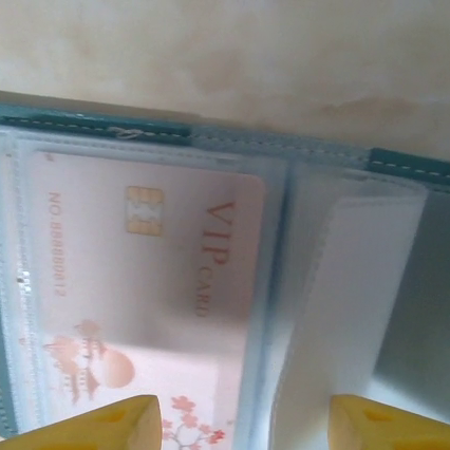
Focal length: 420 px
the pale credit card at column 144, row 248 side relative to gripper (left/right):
Left.
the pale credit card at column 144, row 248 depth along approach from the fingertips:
23 millimeters.
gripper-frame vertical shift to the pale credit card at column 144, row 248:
Up: 31 millimeters.
